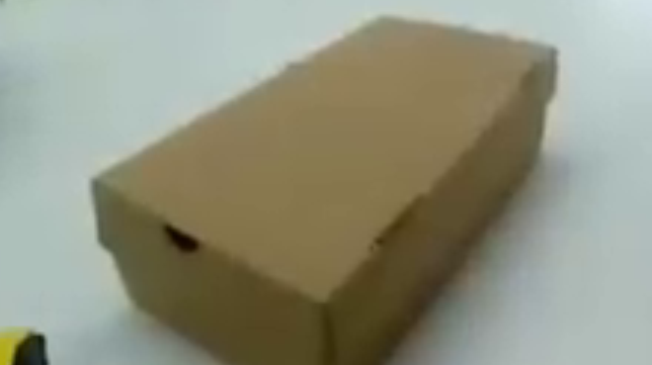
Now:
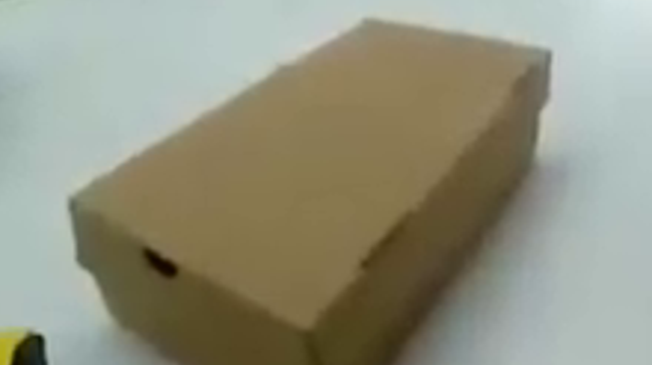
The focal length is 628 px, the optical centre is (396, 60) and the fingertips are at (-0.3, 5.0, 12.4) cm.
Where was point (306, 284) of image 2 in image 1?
[322, 260]
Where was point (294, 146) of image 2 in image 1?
[309, 134]
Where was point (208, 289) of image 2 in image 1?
[228, 264]
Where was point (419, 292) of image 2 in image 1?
[425, 280]
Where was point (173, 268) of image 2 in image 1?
[193, 244]
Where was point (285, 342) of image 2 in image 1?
[301, 315]
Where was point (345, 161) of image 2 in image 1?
[357, 148]
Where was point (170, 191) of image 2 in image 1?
[187, 176]
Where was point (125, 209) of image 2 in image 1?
[147, 189]
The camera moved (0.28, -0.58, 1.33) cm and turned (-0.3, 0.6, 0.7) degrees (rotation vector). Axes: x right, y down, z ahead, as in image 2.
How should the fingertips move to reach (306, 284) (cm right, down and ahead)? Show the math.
Match in image 1: (322, 260)
Lens distortion: too large to triangulate
Depth by eye ≈ 23.4 cm
Right of the camera ≈ -3.5 cm
Down from the camera ≈ 8.8 cm
From the fingertips = (right, down, depth) − fingertips = (-3.5, 8.8, 23.4) − (-0.3, 5.0, 12.4) = (-3.2, 3.8, 11.0) cm
Between the fingers? no
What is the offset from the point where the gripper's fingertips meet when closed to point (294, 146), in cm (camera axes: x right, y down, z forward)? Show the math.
Match in image 1: (309, 134)
Lens distortion: small
With the camera's turn undone = (309, 134) rotated by (0.3, -0.6, -0.7) degrees = (303, 132)
Parallax in y = 132 − 146 = -14 px
Pixels from centre = 132 − 60 = 72 px
Depth = (focal length × move down − pixels from centre × move ahead) ÷ parallax = (628 × (-0.58) − 72 × 1.33) ÷ (-14) = (-364.24 − 95.76) ÷ (-14) = -460 ÷ (-14) = 32.9 cm
Right of the camera = (x − centre x) × depth ÷ focal length = (294 − 396) × 32.9 ÷ 628 = -5.3 cm
Down from the camera = (y − centre y) × depth ÷ focal length = (146 − 60) × 32.9 ÷ 628 = 4.5 cm
From the fingertips = (right, down, depth) − fingertips = (-5.3, 4.5, 32.9) − (-0.3, 5.0, 12.4) = (-5.0, -0.5, 20.5) cm
Between the fingers? no
